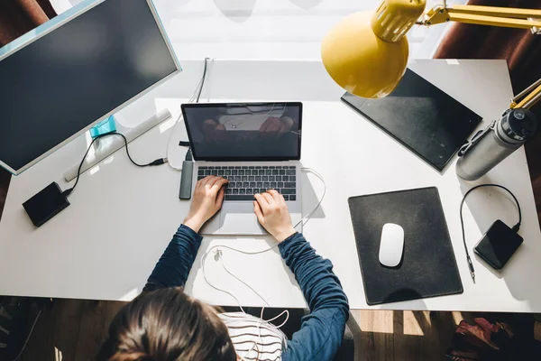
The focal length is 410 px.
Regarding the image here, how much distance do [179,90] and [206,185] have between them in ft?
1.15

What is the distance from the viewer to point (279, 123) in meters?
1.00

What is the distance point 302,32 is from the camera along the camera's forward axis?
4.86 ft

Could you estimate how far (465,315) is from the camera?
1.56m

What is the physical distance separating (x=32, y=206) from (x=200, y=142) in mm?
502

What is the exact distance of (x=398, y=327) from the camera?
5.16 feet

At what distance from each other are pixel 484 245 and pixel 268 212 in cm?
54

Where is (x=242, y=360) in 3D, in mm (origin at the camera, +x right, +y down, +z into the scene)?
(-59, 387, 881)

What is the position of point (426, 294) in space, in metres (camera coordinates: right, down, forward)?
(0.38, 0.28, 0.99)

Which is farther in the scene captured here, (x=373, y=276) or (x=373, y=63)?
(x=373, y=276)

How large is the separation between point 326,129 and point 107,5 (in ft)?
2.09

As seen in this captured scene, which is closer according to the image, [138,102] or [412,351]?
[138,102]

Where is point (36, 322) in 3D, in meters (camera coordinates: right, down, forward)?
(-0.92, 0.56, 1.62)

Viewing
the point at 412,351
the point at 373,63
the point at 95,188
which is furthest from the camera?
the point at 412,351

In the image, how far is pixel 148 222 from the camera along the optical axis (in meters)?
1.10

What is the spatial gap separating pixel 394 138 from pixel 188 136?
0.57 metres

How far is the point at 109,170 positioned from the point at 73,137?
5.3 inches

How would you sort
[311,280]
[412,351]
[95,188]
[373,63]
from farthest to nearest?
1. [412,351]
2. [95,188]
3. [311,280]
4. [373,63]

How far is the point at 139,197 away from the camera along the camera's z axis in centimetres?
113

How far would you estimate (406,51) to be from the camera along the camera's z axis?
2.38 ft

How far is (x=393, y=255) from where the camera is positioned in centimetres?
102

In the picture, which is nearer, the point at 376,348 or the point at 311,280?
the point at 311,280

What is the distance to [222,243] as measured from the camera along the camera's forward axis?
3.51 ft
